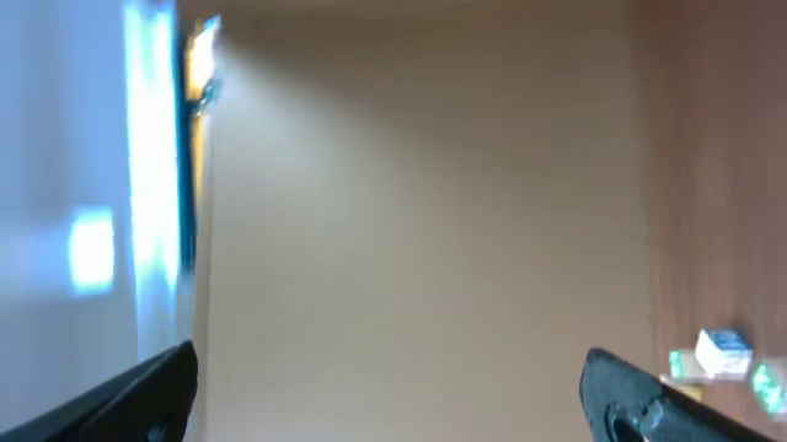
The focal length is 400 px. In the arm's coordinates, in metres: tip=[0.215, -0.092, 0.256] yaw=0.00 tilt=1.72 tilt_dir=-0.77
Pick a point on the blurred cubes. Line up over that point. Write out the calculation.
Blurred cubes: at (722, 351)
Where the gripper would land: right of the image
Gap right in the image ~ 0.357 m, ignoring height (the point only appears left of the landing spot because of the viewpoint)
Gap up in the image ~ -0.007 m
Image right, in the arm's axes = (cos(yaw), sin(yaw)) = (cos(0.00), sin(0.00)) = (1.000, 0.000)
Image up, in the arm's axes = (-sin(yaw), cos(yaw)) = (0.000, 1.000)
Move = gap right * image right + gap up * image up = 0.357 * (1.000, 0.000) + (-0.007) * (0.000, 1.000) = (0.357, -0.007) m
New position = tip + move = (0.215, -0.092) + (0.357, -0.007) = (0.572, -0.099) m
Length of the move = sqrt(0.357**2 + (-0.007)**2) = 0.357 m
Lined up to begin with (within 0.02 m)? 0.357 >= 0.02, so no
